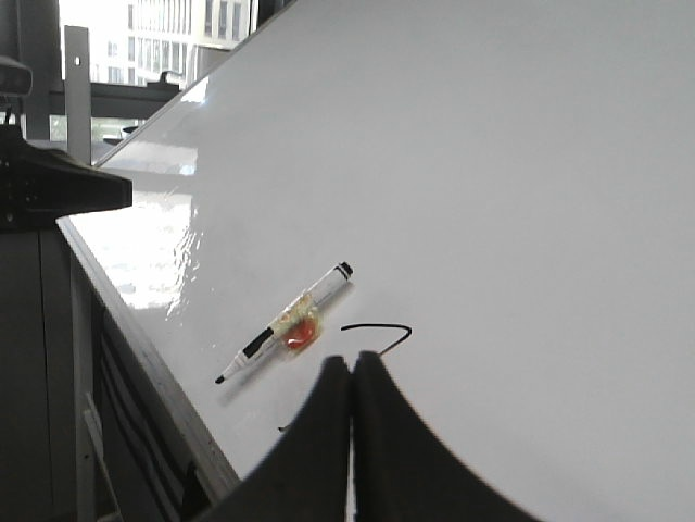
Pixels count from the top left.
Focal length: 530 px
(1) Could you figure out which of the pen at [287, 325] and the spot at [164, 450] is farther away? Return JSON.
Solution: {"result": "spot at [164, 450]"}
